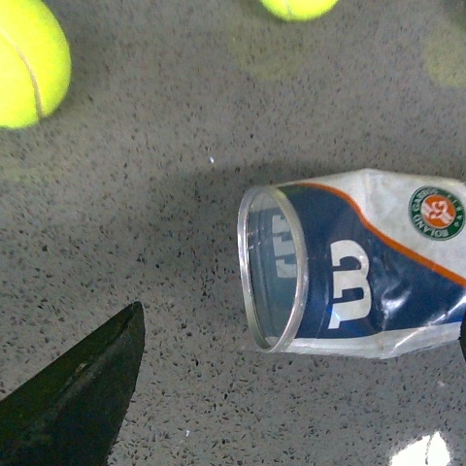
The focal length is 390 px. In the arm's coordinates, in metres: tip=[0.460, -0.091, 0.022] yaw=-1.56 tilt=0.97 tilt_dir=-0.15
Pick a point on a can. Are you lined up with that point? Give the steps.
Can: at (366, 262)
Where the gripper would land if lowered vertically: (228, 366)
Error right in the image ≈ 0.048 m
Error up in the image ≈ 0.038 m
Image right, in the arm's axes = (cos(yaw), sin(yaw)) = (cos(-1.56), sin(-1.56)) = (0.011, -1.000)
Image up, in the arm's axes = (-sin(yaw), cos(yaw)) = (1.000, 0.011)
Move = error right × image right + error up × image up = 0.048 × (0.011, -1.000) + 0.038 × (1.000, 0.011) = (0.039, -0.048) m
New position = tip + move = (0.460, -0.091) + (0.039, -0.048) = (0.499, -0.139) m
Length of the move = √(0.039² + (-0.048)²) = 0.062 m
Lined up (within 0.02 m)? 0.062 ≥ 0.02, so no
